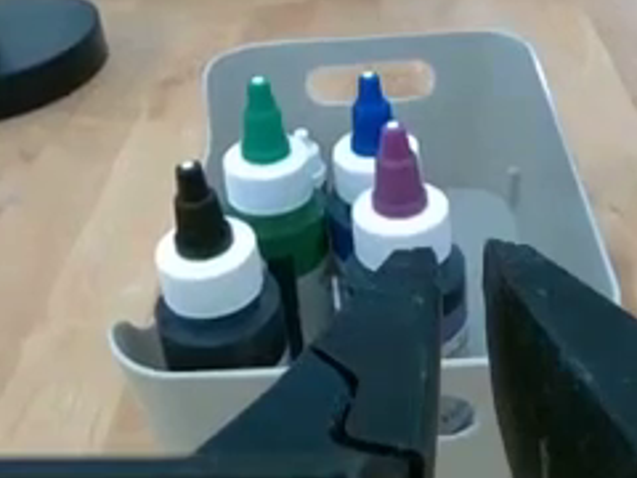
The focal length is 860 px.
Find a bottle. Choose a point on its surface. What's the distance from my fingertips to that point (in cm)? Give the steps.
Where the fingertips would meet: pixel (452, 266), depth ≈ 11.0 cm
Bottle: pixel (221, 304), depth ≈ 23.4 cm
Ahead = object depth - fingertip depth = 23.4 - 11.0 = 12.4 cm
Right of the fingertips ≈ -5.1 cm
Down from the fingertips ≈ 3.2 cm
Distance = sqrt(ahead^2 + right^2 + down^2) = sqrt(12.4^2 + (-5.1)^2 + 3.2^2) = 13.8 cm
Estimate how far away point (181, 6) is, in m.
0.662
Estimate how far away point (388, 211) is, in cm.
24.7
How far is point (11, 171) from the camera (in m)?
0.472
